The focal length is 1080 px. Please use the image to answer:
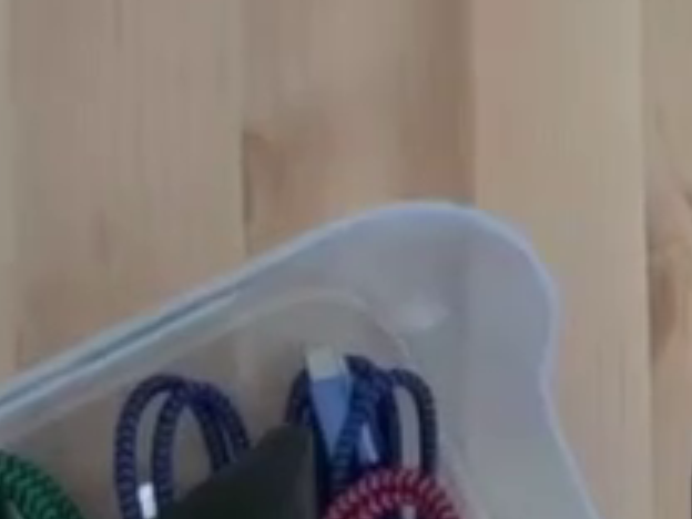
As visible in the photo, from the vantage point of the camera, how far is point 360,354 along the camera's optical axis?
0.766 feet

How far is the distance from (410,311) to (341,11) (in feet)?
0.219

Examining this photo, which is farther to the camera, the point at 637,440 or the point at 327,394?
the point at 637,440

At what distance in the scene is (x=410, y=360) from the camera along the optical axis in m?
0.236

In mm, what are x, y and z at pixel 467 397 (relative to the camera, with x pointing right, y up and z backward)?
(27, -31, -238)

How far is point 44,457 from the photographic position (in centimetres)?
22.1

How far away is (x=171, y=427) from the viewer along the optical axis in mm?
223

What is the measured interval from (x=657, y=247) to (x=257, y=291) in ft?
0.306

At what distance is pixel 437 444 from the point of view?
0.773 ft

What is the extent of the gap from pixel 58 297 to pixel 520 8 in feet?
0.390

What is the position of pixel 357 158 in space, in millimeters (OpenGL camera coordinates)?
(3, 22, -236)

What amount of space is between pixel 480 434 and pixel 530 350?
0.022 metres

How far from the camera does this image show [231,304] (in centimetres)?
22.9

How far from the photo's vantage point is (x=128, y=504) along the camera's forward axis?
22.1 centimetres

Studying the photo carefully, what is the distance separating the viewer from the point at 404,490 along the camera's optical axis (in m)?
0.210

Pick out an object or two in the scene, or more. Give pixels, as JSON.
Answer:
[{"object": "clear tray", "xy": [464, 277]}]
